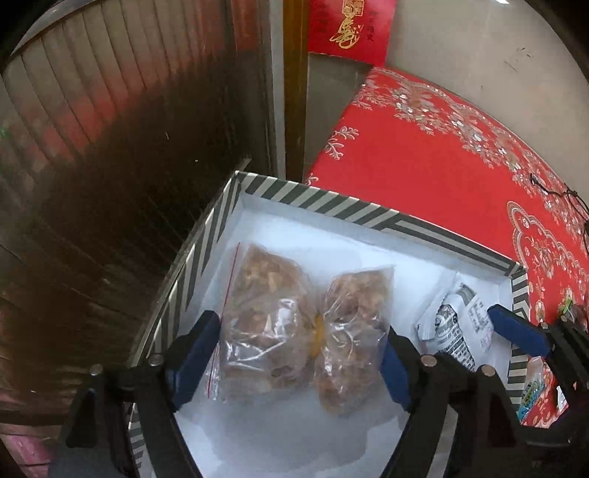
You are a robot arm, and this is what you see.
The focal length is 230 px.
### Please tell me the depth of the spot at pixel (196, 420) as seen from the camera. (Unit: cm) Reply in plain English.
Seen from the camera, the spot at pixel (196, 420) lies at a depth of 9.0 centimetres.

### Do you think the spot at pixel (480, 249) or the spot at pixel (245, 76) is closer to the camera? Reply in plain English.
Checking the spot at pixel (480, 249) against the spot at pixel (245, 76), the one with less depth is the spot at pixel (480, 249).

### Say the depth of the spot at pixel (149, 126). (Unit: cm) Reply in plain English.
The camera's distance to the spot at pixel (149, 126) comes out to 20.5 centimetres.

### Estimate the distance from the camera to the spot at pixel (126, 264). (Unit: cm) Reply in plain English.
The camera's distance to the spot at pixel (126, 264) comes out to 23.6 centimetres.

### How far does the camera sit from the spot at pixel (442, 220)? (Unit: cm) Reply in plain English.
From the lens, the spot at pixel (442, 220) is about 16.4 centimetres away.

